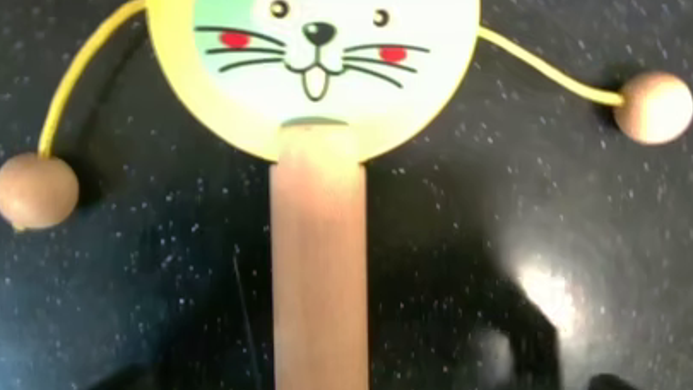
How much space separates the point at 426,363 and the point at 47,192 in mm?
73

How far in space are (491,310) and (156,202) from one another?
0.213 ft

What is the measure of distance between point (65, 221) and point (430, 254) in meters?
0.066

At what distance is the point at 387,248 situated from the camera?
4.03 inches

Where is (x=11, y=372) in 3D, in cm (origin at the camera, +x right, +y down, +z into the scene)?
(-6.1, 3.2, 10.3)

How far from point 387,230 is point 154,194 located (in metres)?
0.042

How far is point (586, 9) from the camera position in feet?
0.328

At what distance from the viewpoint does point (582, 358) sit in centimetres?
10.7

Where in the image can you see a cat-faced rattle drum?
(313, 31)

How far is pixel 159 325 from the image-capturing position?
0.340 ft

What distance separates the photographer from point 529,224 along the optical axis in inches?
4.07

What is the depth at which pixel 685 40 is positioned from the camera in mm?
101

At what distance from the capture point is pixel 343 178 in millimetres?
90

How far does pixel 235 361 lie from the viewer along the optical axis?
10.5 cm

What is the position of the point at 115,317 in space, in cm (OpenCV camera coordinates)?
(-4.2, 2.2, 10.3)
